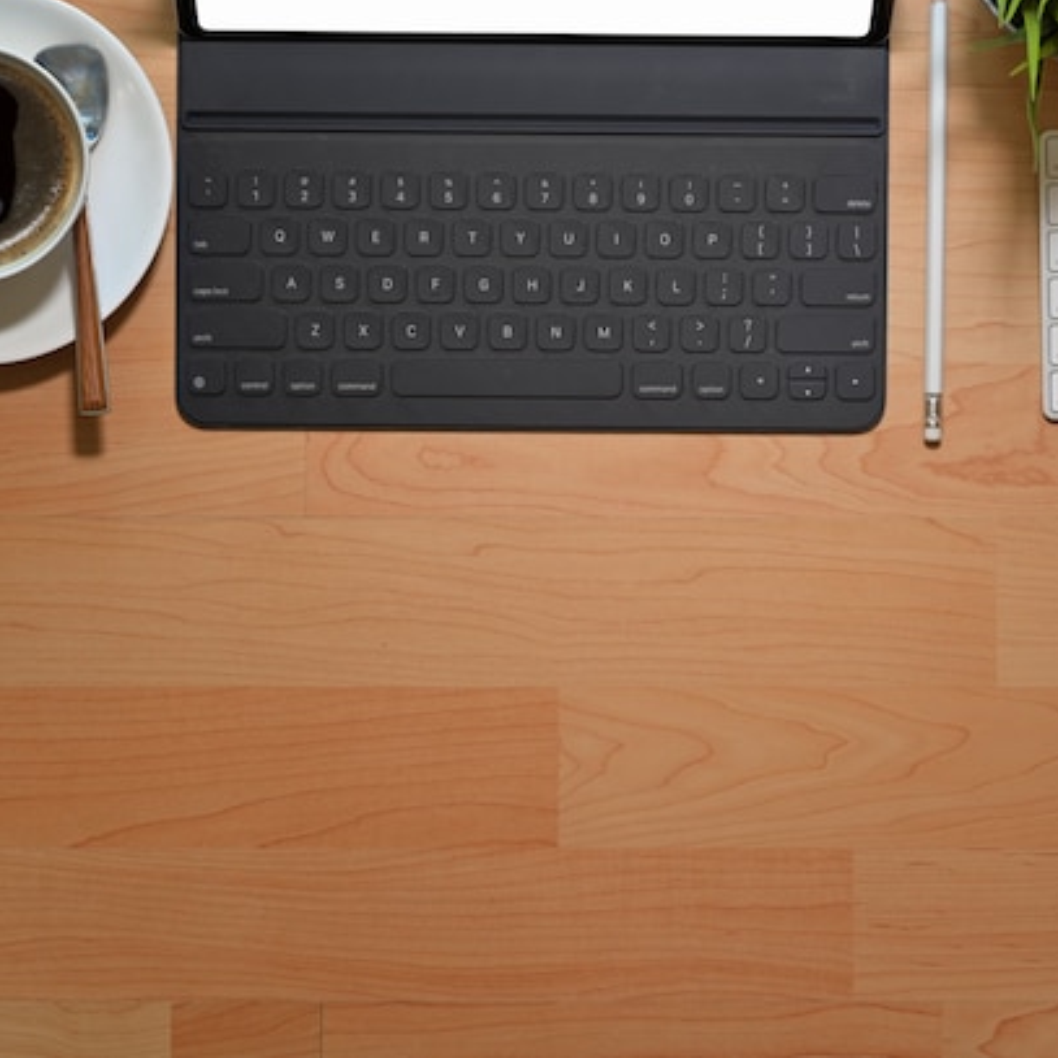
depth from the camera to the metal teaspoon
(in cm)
About 95.3 cm.
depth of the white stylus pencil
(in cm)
About 97.1 cm.
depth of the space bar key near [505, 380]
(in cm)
About 97.1 cm.
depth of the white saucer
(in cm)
About 96.5 cm.
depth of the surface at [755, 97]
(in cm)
About 97.2 cm.
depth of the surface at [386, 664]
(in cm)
About 97.4 cm.
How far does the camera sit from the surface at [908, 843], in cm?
About 97.4 cm.
